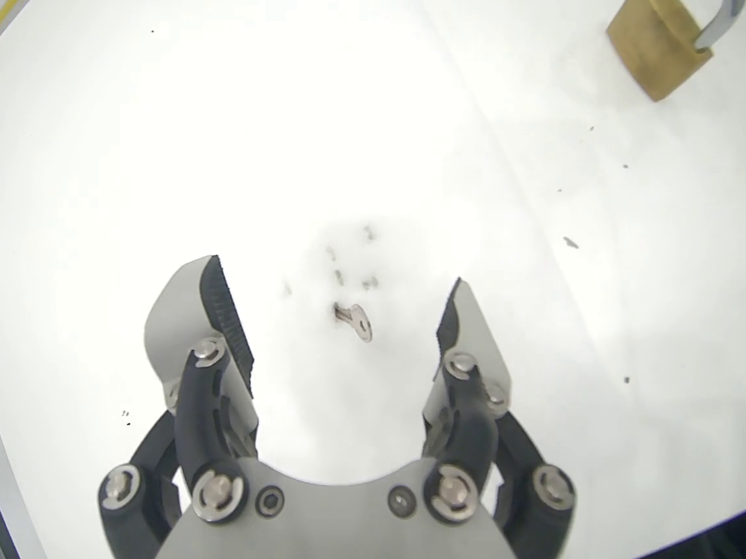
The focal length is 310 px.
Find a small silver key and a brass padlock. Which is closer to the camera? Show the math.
Small silver key: at (357, 323), depth ≈ 17.1 cm
Brass padlock: at (665, 48), depth ≈ 11.7 cm
Depths: 11.7 < 17.1
Closer: brass padlock
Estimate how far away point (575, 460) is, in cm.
14.5
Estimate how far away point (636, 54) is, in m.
0.132
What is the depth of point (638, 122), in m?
0.138
